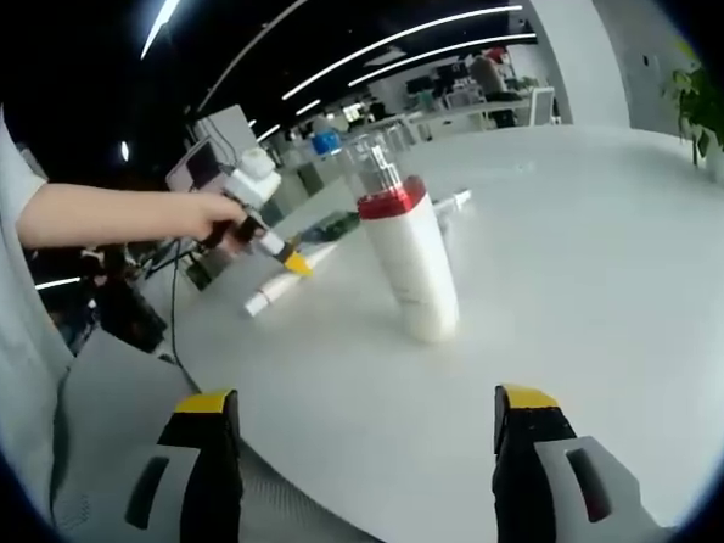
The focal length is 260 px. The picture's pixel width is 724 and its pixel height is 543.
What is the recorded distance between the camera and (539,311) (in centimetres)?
18.0

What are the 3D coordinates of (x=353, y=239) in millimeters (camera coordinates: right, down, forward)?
(-15, -56, 450)

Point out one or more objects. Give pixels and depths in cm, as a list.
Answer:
- upright red-collared white bottle (408,257): 16.0 cm

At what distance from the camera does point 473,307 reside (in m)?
0.219

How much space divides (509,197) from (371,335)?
30.8cm

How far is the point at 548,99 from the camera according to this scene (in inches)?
43.70

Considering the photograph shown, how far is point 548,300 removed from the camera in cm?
18.4

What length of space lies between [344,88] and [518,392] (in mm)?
6611

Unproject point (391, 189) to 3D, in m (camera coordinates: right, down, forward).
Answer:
(0.017, -0.048, 0.145)

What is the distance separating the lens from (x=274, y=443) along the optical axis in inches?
6.99

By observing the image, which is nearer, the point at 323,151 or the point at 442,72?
the point at 323,151

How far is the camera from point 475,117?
6.673 feet

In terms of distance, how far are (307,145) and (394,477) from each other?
362.2 centimetres

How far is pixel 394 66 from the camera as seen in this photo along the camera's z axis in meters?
4.498

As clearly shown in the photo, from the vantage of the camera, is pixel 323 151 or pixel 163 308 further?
pixel 323 151

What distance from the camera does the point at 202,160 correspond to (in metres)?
0.666

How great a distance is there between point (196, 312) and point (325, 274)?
36.7 cm

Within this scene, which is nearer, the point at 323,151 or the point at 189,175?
the point at 189,175
